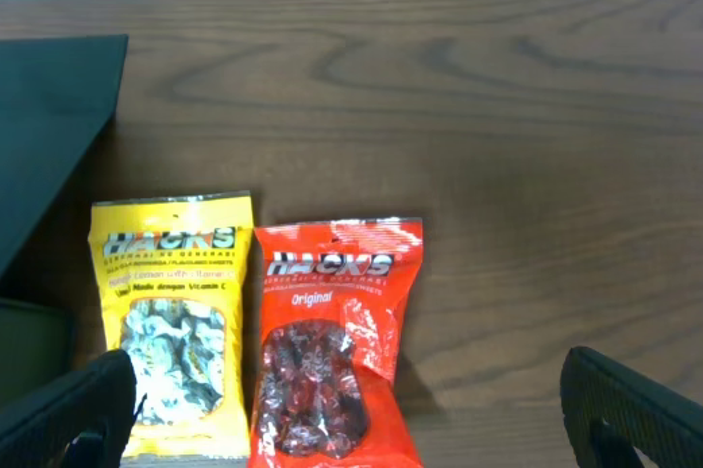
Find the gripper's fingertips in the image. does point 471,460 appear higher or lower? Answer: lower
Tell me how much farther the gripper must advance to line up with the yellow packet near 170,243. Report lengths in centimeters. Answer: 19.3 cm
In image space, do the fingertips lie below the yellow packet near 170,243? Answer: yes
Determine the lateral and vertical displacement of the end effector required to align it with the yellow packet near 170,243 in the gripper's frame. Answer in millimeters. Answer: 118 mm to the left; 65 mm down
